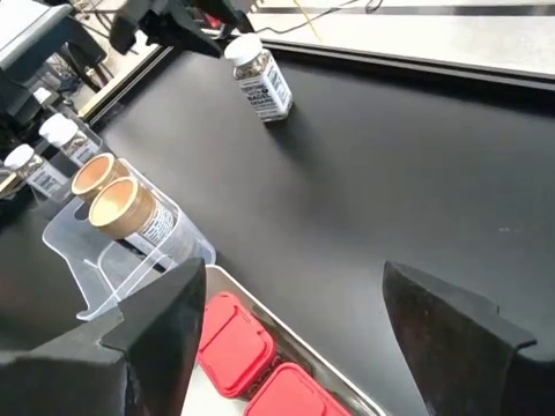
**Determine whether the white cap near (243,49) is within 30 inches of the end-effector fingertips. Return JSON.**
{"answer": true}

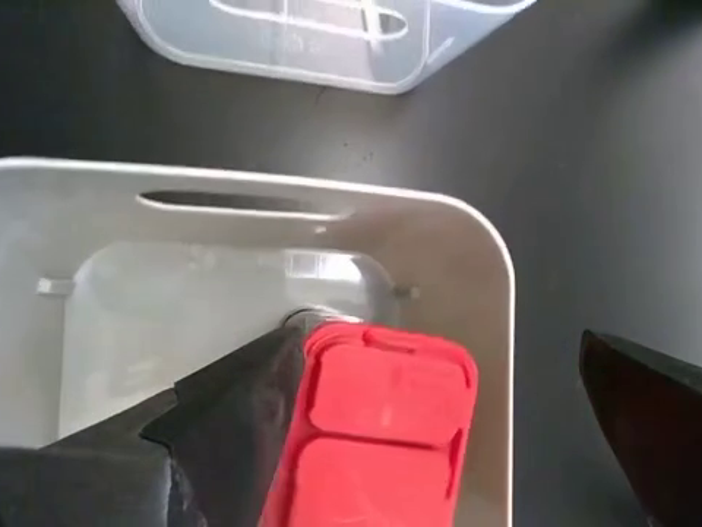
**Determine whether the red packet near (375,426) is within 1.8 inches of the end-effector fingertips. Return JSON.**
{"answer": true}

